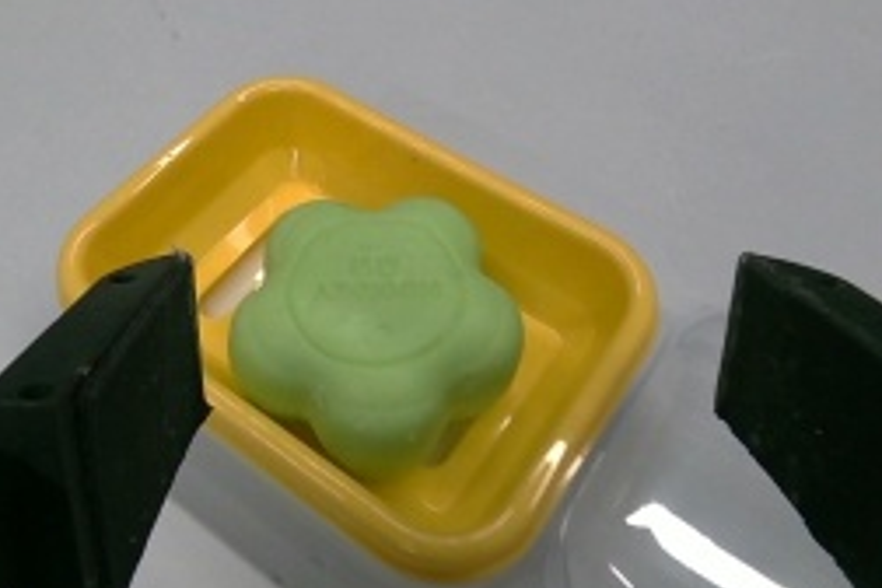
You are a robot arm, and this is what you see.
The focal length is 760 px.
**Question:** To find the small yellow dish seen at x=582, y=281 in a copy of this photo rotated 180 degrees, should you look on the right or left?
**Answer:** Left.

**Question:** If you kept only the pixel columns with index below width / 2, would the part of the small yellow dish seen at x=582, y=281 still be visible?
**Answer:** No.

